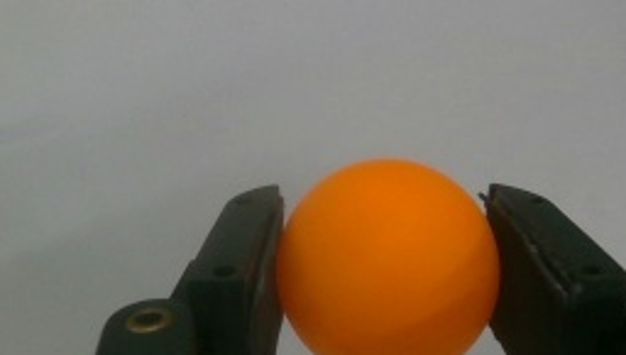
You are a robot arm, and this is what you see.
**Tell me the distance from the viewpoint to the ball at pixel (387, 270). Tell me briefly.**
I'd say 2.9 in.

